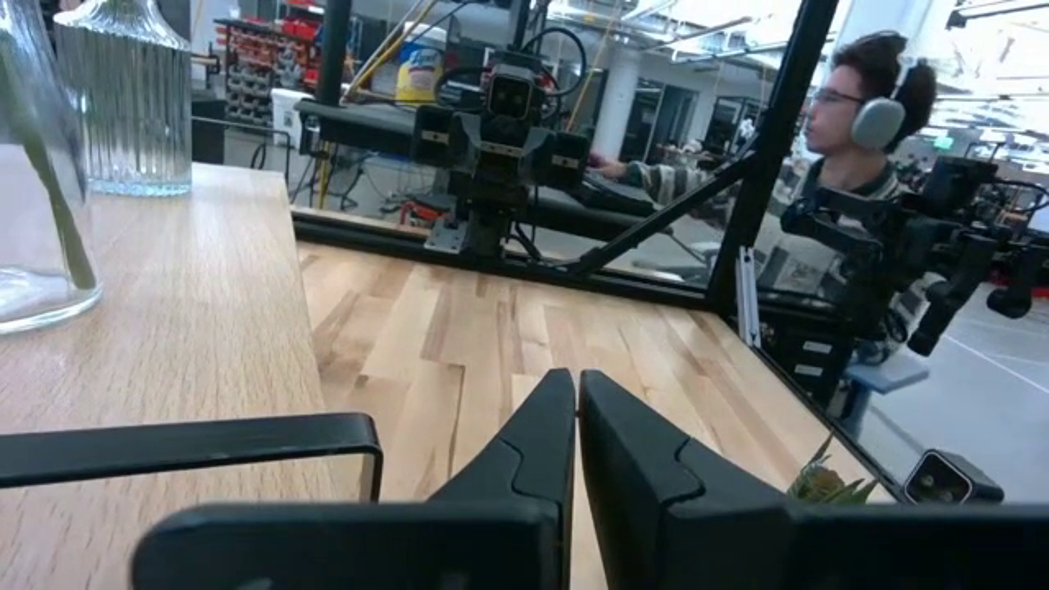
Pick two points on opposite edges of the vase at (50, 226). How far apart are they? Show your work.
Real span ≈ 8.7 cm
Endpoints: (50, 51), (50, 323)
Span in the image = 323 - 51 = 272 px
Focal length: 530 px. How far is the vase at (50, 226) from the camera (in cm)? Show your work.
Distance = focal length × real span / span in the image = 530 × 8.7 / 272 = 17.0 cm
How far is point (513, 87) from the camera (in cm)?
55.3
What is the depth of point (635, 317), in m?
0.68
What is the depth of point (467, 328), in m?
0.55
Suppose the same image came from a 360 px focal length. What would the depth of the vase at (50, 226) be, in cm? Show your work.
Distance = focal length × real span / span in the image = 360 × 8.7 / 272 = 11.5 cm
